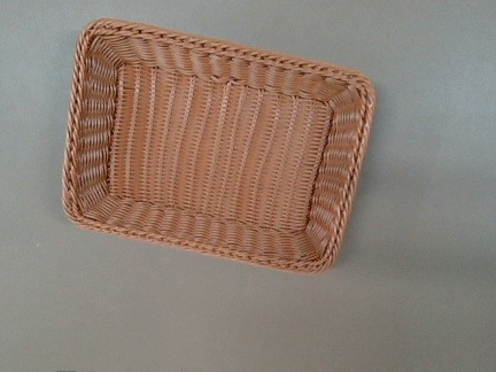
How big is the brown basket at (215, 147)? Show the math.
Physical size ≈ 34.3 cm
Edge pixels: (69, 117), (357, 177)
Apparent size = sqrt((357 - 69)^2 + (177 - 117)^2) = 294 px
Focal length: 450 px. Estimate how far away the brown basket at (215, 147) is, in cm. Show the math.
Depth = focal length * physical size / apparent size = 450 * 34.3 / 294 = 52.5 cm
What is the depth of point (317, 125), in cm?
56.5
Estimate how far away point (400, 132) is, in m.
0.568
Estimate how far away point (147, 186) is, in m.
0.593
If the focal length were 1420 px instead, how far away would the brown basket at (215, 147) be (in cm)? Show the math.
Depth = focal length * physical size / apparent size = 1420 * 34.3 / 294 = 165.7 cm
